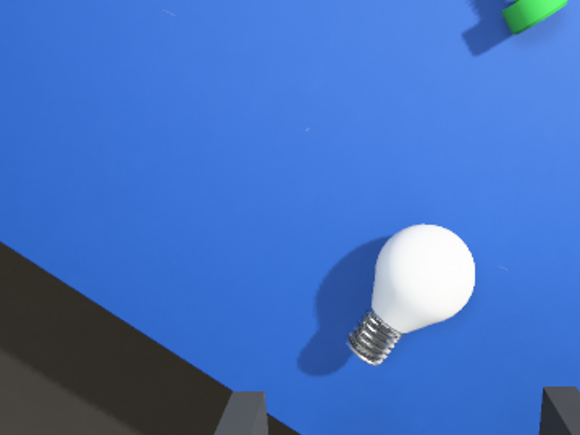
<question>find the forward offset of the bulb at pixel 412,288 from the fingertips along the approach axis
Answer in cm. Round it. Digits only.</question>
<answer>11</answer>
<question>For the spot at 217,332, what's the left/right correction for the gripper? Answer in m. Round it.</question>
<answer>0.10 to the left</answer>
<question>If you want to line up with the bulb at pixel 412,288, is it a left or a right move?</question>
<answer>right</answer>
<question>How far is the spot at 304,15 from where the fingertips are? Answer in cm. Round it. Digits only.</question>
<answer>22</answer>
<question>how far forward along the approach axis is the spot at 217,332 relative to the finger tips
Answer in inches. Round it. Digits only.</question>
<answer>6</answer>
